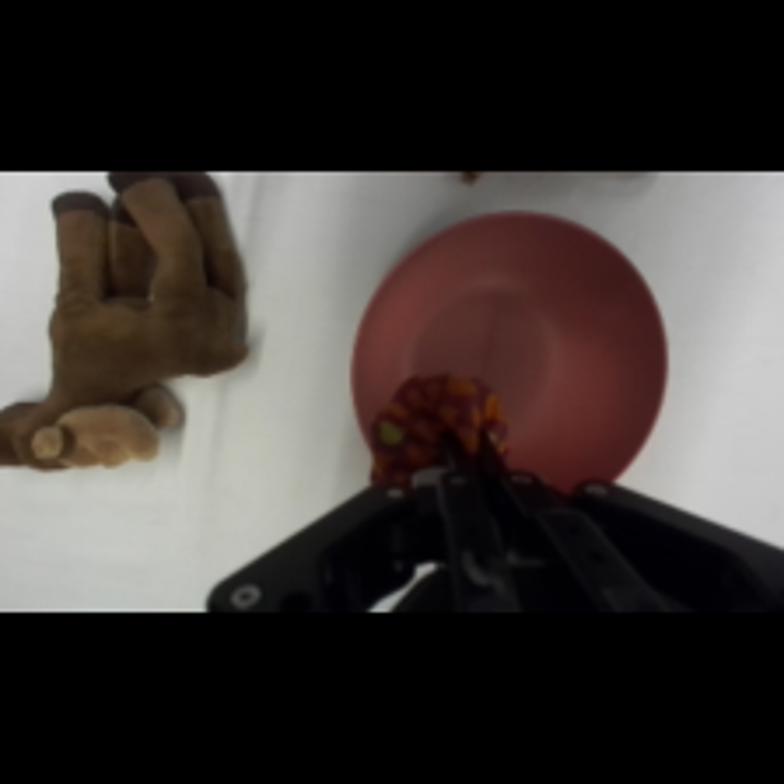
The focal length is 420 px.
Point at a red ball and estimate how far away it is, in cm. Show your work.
Pixel: (439, 421)
Opposite edges: (371, 443), (499, 403)
Apparent size = √((499 - 371)² + (443 - 403)²) = 134 px
Actual size ≈ 5.0 cm
Distance = focal length · actual size / apparent size = 420 · 5.0 / 134 = 15.7 cm
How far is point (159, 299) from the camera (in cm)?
23.5
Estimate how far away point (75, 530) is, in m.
0.31
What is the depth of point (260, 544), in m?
0.32
